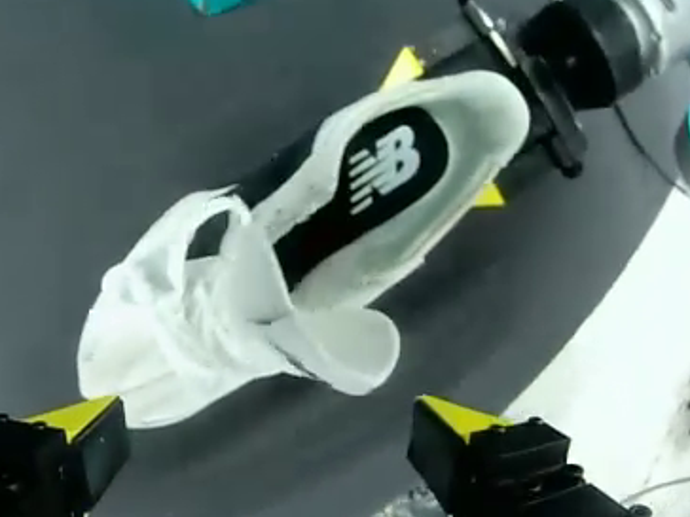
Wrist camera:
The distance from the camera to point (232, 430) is 26.3 cm.
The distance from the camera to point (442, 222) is 21.2 cm.
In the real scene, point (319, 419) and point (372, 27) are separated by 29.6 cm, point to point.
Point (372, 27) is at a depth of 26.8 cm.
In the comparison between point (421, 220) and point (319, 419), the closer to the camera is point (421, 220).
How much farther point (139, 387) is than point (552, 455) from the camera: 11.9 cm.
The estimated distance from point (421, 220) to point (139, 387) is 18.5 cm.
